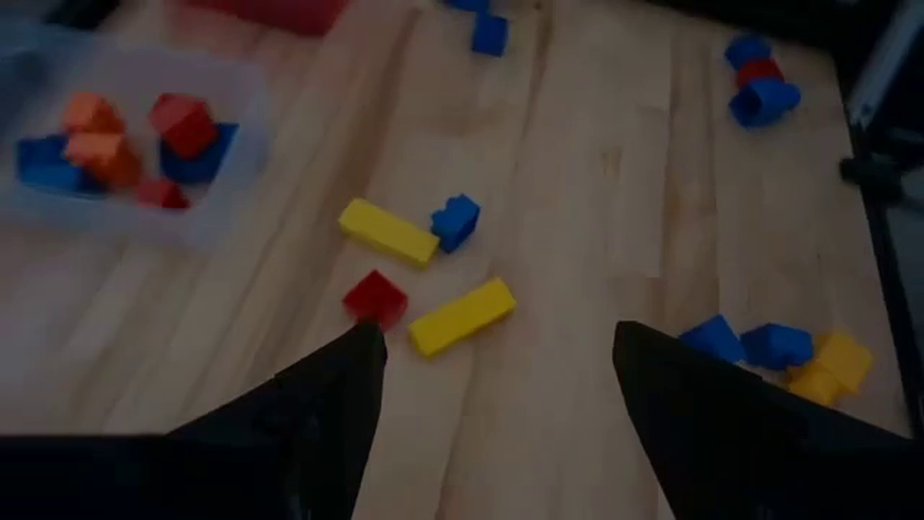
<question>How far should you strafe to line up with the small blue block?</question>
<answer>Left: 1.8 cm.</answer>
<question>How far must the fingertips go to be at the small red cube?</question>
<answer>21.1 cm.</answer>
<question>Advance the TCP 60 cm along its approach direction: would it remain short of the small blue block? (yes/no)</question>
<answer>No.</answer>
